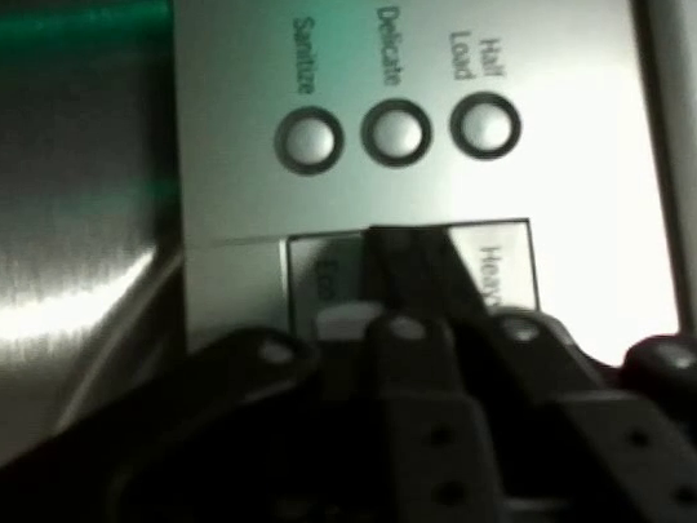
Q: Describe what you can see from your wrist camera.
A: A silvery control panel with printed labels and a row of round controls appears turned on its side. Dark gripper parts cover the lower part of the view, and a brushed metal surface with a bright reflection is on the left.
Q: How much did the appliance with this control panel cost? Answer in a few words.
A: Can't tell from the photo.
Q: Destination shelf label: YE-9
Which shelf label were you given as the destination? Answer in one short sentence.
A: The destination shelf label is YE-9.
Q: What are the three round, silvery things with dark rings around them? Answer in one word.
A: Buttons
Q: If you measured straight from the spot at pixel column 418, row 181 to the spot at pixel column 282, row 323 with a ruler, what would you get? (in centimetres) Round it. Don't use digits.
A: Four centimetres.
